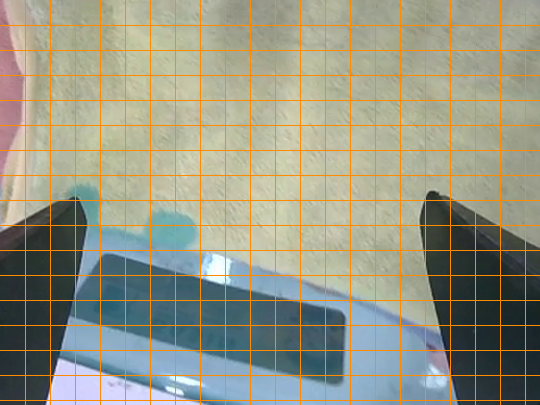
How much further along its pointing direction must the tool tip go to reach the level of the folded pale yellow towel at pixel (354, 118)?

6.2 centimeters

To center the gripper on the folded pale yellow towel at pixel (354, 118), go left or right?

right

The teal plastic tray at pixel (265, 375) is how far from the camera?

24.5 centimeters

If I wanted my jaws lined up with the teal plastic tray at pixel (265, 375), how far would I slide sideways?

right by 0.5 centimeters

